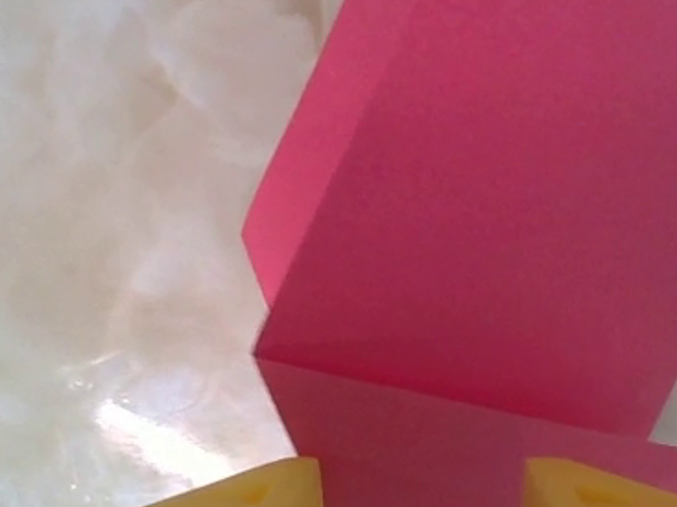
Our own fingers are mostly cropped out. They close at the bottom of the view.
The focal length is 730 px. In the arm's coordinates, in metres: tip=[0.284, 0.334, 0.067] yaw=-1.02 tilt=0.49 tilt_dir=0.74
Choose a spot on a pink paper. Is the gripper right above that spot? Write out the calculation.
Pink paper: at (421, 469)
Where the gripper would land: (425, 489)
Gap right in the image ≈ -0.001 m
Gap up in the image ≈ 0.003 m
Image right, in the arm's axes = (cos(yaw), sin(yaw)) = (cos(-1.02), sin(-1.02)) = (0.523, -0.852)
Image up, in the arm's axes = (-sin(yaw), cos(yaw)) = (0.852, 0.523)
Move = gap right × image right + gap up × image up = -0.001 × (0.523, -0.852) + 0.003 × (0.852, 0.523) = (0.002, 0.002) m
Goal = tip + move = (0.284, 0.334) + (0.002, 0.002) = (0.286, 0.336) m
Distance to move = √(0.002² + 0.002²) = 0.003 m
Lined up (within 0.02 m)? 0.003 < 0.02, so yes
